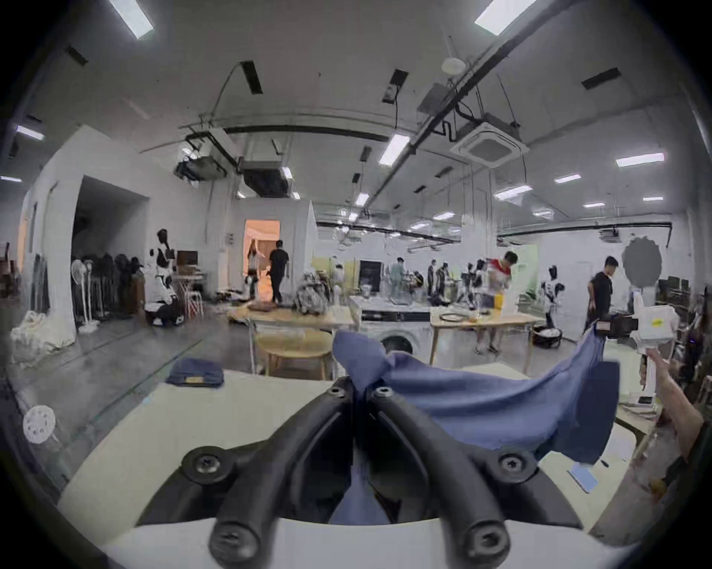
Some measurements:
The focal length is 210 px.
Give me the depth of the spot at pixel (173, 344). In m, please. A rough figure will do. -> 2.0 m.
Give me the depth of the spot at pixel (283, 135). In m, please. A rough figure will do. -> 5.5 m.
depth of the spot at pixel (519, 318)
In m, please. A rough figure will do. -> 2.0 m.
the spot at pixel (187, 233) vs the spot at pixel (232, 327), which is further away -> The spot at pixel (187, 233).
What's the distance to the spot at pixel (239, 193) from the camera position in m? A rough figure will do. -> 5.7 m.
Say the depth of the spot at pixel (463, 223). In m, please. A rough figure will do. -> 6.7 m.
